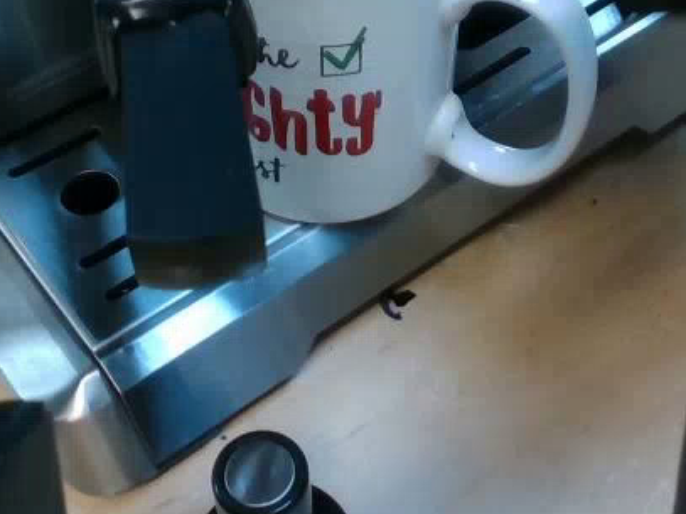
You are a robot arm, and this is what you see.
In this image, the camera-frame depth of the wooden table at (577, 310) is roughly 14.5 inches.
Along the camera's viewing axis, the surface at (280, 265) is 12.6 inches out.
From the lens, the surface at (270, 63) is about 10.7 inches away.
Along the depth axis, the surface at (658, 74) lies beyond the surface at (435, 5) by 4.4 inches.
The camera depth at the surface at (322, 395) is 13.8 inches.
